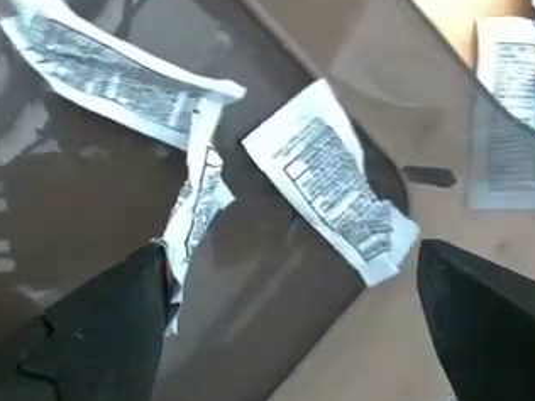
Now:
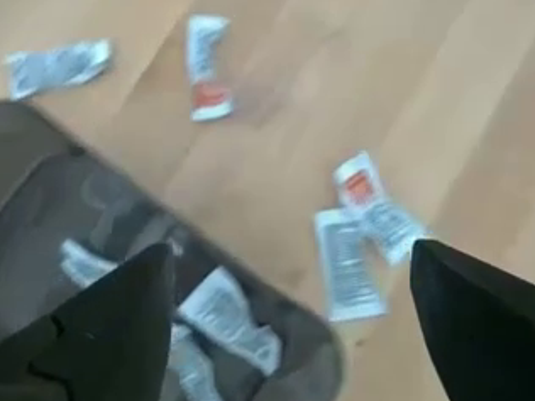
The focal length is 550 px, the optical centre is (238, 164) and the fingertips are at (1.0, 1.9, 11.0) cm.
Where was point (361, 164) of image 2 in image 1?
out of view
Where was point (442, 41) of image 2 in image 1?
out of view
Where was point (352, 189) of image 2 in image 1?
out of view
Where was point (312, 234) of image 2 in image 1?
[473, 53]
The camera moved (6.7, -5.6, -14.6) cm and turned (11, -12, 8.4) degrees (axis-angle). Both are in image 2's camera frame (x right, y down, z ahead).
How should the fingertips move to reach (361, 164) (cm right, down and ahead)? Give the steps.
Match in image 1: out of view, so can't triangulate
Estimated depth: about 31.4 cm
Right of the camera = (x - centre x) * depth / focal length = (361 - 238) * 31.4 / 550 = 7.0 cm
Down from the camera = (y - centre y) * depth / focal length = (164 - 164) * 31.4 / 550 = 0.0 cm
From the fingertips = (right, down, depth) - fingertips = (7.0, 0.0, 31.4) - (1.0, 1.9, 11.0) = (6.0, -1.9, 20.4) cm
Between the fingers? no
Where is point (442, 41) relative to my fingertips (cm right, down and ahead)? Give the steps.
Match in image 1: out of view, so can't triangulate
Estimated depth: about 32.7 cm
Right of the camera = (x - centre x) * depth / focal length = (442 - 238) * 32.7 / 550 = 12.1 cm
Down from the camera = (y - centre y) * depth / focal length = (41 - 164) * 32.7 / 550 = -7.3 cm
From the fingertips = (right, down, depth) - fingertips = (12.1, -7.3, 32.7) - (1.0, 1.9, 11.0) = (11.1, -9.2, 21.7) cm
Between the fingers? no
